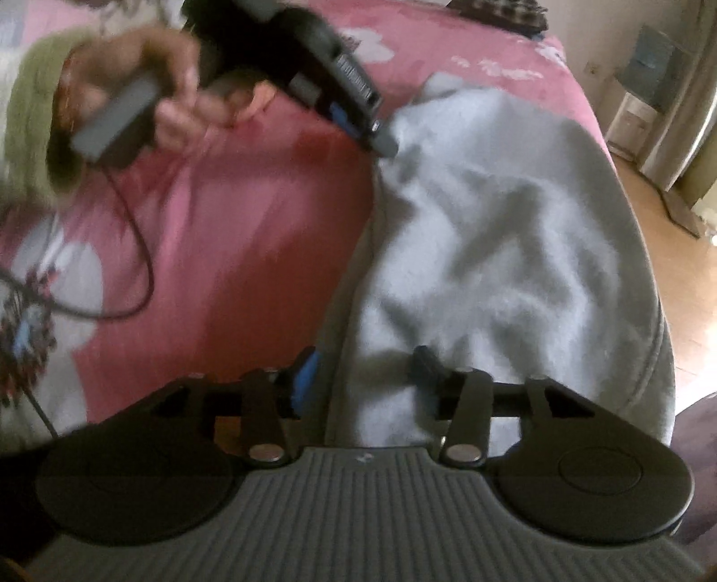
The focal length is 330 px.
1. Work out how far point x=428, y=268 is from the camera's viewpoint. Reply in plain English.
Relative to the camera, point x=428, y=268 sits at a depth of 0.177 m.
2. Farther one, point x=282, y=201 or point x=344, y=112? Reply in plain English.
Between point x=282, y=201 and point x=344, y=112, the object deeper in the scene is point x=282, y=201.
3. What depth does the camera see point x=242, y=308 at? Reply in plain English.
The range from the camera to point x=242, y=308 is 0.212 m.
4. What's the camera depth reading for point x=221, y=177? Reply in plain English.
From where the picture was taken, point x=221, y=177 is about 0.277 m away.
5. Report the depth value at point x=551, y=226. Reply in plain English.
The distance from the camera to point x=551, y=226 is 0.214 m.
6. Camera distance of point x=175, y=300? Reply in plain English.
The distance between the lens and point x=175, y=300 is 0.213 m.
